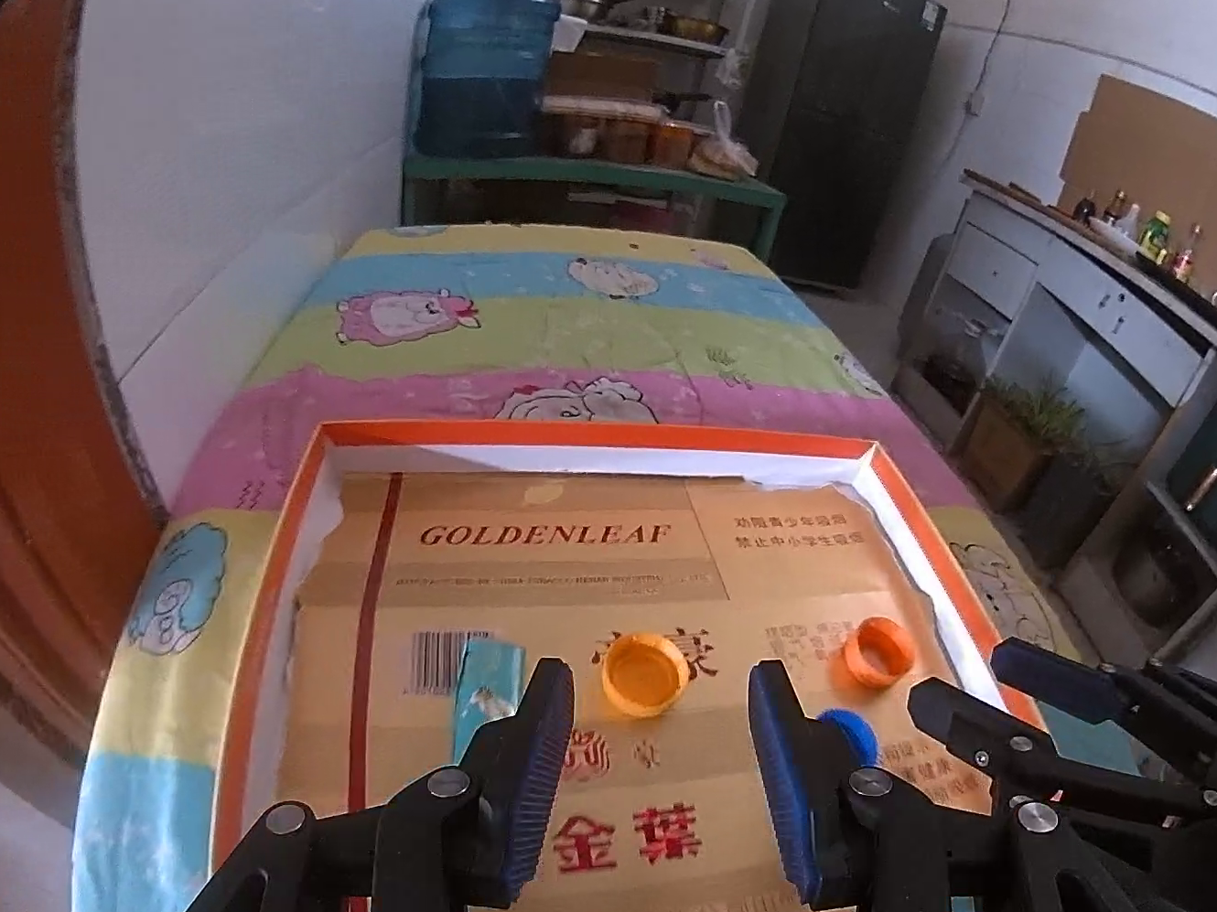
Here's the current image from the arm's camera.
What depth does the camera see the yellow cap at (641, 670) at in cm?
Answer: Around 20.3 centimeters.
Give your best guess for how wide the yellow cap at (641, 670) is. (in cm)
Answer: The yellow cap at (641, 670): about 3.1 centimeters.
